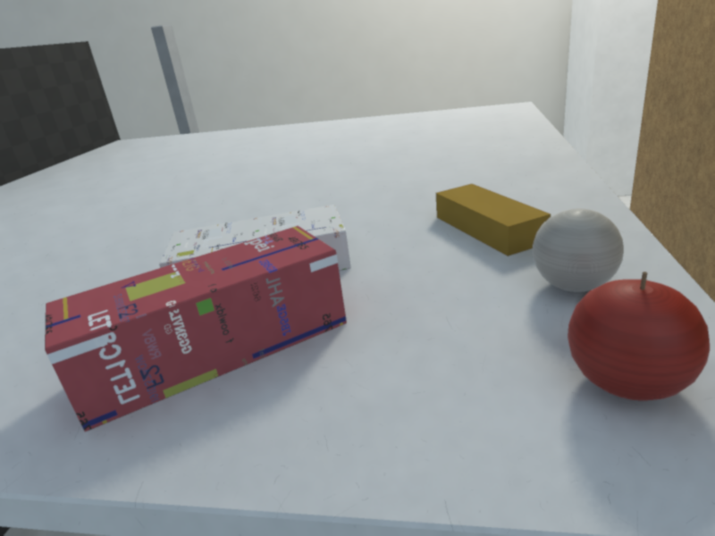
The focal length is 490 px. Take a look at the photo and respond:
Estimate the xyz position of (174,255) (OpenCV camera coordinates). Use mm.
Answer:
(-172, -11, 464)

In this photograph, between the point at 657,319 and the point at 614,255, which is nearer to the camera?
the point at 657,319

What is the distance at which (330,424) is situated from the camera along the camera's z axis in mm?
301

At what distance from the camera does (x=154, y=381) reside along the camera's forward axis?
332 millimetres

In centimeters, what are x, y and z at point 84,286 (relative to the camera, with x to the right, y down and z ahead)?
(-29.2, 2.0, 52.7)

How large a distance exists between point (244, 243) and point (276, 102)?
2558 mm

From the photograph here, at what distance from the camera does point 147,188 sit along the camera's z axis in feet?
2.846

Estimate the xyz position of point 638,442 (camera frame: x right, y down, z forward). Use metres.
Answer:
(0.149, 0.093, 0.262)

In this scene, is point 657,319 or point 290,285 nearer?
point 657,319

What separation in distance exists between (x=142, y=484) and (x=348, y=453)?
11.6 centimetres

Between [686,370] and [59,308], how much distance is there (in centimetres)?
38.3

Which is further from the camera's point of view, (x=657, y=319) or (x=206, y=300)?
(x=206, y=300)

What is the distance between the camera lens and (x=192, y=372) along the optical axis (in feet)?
1.129

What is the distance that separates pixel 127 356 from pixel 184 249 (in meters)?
0.176

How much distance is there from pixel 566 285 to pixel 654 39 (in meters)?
0.993

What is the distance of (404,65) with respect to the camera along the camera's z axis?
2626 mm

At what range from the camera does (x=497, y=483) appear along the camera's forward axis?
0.819ft

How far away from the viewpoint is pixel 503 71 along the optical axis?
2600 millimetres

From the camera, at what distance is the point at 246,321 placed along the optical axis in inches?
13.86

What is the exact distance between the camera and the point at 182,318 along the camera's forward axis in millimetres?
327

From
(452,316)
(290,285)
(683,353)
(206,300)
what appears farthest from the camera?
(452,316)

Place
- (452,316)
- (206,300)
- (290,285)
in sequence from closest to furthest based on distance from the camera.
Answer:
(206,300) → (290,285) → (452,316)

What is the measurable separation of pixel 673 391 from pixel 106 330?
1.076ft
